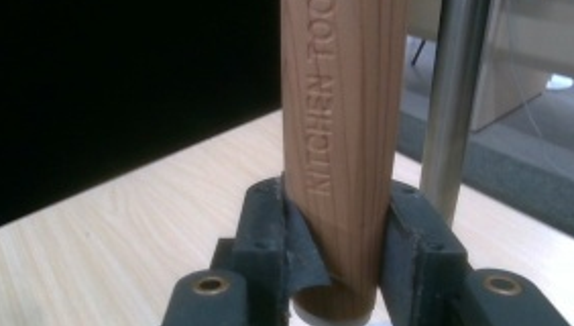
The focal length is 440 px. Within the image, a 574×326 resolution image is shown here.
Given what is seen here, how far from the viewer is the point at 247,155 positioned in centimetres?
65.0

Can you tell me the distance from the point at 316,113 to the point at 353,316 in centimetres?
4.5

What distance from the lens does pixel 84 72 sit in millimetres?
918

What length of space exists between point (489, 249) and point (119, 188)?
0.470 meters

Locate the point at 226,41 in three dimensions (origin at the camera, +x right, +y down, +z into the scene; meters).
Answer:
(-0.148, -0.298, 1.106)

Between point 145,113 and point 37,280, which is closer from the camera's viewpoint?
point 37,280

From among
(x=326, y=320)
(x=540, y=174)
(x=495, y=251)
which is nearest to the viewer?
(x=326, y=320)

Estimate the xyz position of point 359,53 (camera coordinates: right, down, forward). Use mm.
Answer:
(12, -18, 74)

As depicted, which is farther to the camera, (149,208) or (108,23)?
(108,23)

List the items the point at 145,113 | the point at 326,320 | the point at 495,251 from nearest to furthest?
the point at 326,320
the point at 495,251
the point at 145,113

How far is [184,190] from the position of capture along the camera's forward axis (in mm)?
592

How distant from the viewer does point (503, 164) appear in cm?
169.4

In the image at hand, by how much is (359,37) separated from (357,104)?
0.011 meters

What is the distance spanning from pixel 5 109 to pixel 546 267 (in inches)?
36.48

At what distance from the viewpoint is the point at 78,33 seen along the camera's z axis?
88.6 cm

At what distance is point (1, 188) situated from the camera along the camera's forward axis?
0.897 meters

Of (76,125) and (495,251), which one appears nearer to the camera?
(495,251)

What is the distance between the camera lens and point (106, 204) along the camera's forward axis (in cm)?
57.6

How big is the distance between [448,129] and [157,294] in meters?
0.356

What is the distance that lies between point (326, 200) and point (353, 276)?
1.8 centimetres

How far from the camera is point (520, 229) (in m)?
0.482

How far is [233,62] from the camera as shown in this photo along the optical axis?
1138mm

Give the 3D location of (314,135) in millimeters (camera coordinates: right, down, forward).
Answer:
(5, -5, 81)
